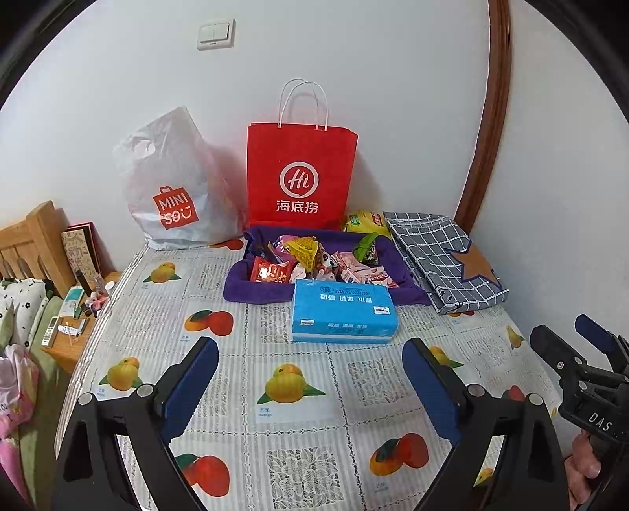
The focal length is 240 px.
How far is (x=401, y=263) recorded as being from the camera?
489 mm

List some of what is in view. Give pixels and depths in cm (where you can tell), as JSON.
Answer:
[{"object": "red paper bag", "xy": [301, 177], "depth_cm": 49.4}, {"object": "cluttered low shelf", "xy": [75, 318]}, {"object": "wooden headboard", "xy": [35, 239]}, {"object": "yellow snack bag", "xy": [366, 223], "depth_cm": 61.0}, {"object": "blue tissue pack", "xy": [343, 313], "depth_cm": 33.4}, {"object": "purple fabric tray", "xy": [241, 290], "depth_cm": 39.7}]

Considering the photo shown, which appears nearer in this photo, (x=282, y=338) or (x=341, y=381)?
(x=341, y=381)

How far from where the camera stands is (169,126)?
0.32m

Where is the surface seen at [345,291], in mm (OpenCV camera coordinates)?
(54, 28, 365)

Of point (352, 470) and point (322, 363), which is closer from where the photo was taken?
point (352, 470)

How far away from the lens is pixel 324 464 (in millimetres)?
212

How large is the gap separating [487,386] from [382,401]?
0.20 meters

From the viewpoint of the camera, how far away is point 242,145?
0.52 metres

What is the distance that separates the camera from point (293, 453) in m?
0.22

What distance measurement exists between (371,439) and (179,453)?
233 millimetres

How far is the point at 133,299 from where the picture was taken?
372 mm

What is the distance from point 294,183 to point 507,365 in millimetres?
582

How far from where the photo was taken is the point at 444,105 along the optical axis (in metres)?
0.49

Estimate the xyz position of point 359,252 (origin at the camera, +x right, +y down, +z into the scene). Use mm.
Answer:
(102, -41, 491)

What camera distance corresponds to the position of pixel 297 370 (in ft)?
1.03

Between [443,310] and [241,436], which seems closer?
[241,436]

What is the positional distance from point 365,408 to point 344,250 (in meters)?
0.37
